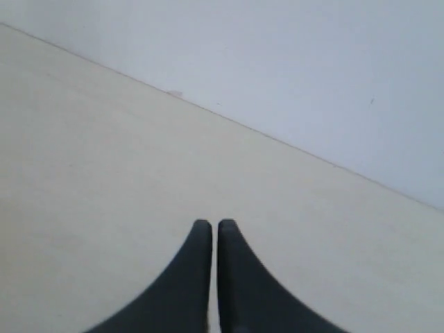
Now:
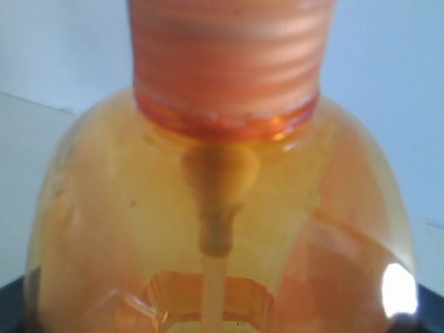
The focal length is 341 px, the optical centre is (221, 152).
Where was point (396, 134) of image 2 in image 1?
out of view
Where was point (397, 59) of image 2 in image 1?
out of view
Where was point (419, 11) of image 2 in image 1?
out of view
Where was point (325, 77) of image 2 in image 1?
out of view
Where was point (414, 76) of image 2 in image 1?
out of view
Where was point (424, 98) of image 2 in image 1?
out of view
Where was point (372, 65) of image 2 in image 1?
out of view
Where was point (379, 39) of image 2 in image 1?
out of view
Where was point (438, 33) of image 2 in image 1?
out of view
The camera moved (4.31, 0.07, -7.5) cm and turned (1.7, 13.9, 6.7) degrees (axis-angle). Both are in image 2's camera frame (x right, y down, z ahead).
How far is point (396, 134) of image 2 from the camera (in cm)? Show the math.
In image 1: out of view, so can't triangulate
Estimated depth: about 45.3 cm
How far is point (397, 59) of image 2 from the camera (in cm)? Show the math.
In image 1: out of view, so can't triangulate
Estimated depth: about 37.8 cm
